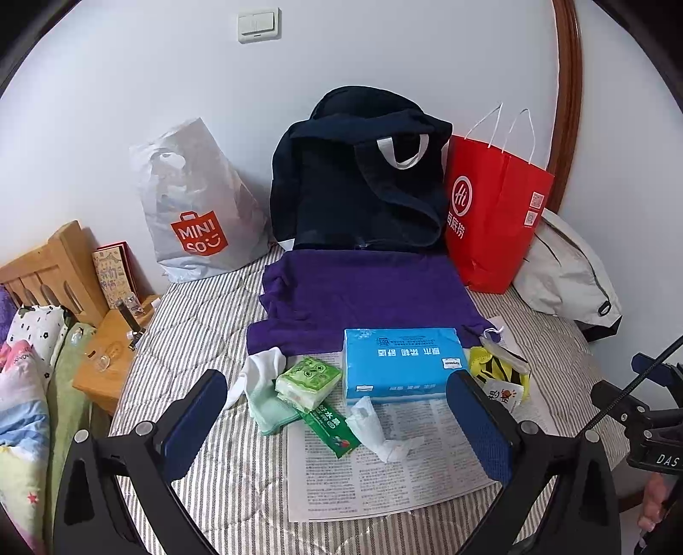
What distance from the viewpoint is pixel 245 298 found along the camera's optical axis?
0.459 meters

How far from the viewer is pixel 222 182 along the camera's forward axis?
0.371 meters

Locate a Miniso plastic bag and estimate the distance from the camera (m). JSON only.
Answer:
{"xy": [192, 205], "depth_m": 0.357}

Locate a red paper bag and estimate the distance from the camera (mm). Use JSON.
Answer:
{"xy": [491, 214], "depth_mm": 378}

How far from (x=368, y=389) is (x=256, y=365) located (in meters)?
0.138

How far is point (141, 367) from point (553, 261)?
781 mm

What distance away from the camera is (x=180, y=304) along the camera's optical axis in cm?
44.2

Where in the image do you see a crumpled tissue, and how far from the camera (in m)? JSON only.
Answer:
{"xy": [376, 431], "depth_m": 0.267}

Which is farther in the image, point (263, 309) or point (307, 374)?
point (263, 309)

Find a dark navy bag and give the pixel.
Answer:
[363, 179]

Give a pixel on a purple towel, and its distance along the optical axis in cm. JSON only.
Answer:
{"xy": [363, 295], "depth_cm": 46.2}

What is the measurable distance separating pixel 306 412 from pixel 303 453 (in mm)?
52

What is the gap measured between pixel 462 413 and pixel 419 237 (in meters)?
0.448

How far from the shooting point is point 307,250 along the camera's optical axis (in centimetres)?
50.2

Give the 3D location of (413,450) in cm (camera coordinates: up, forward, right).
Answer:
(-17.9, 26.0, 8.8)

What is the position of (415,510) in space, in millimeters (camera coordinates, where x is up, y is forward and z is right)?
(-235, 208, 85)

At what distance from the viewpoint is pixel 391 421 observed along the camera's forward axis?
296mm

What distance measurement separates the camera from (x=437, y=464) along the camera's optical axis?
24.8 centimetres

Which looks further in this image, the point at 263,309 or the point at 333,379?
the point at 263,309

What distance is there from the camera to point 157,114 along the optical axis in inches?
15.48

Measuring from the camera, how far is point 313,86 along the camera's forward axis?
0.415 m

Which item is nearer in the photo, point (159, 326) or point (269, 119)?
point (159, 326)

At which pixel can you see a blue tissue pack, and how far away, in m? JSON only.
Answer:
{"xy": [401, 363], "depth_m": 0.294}
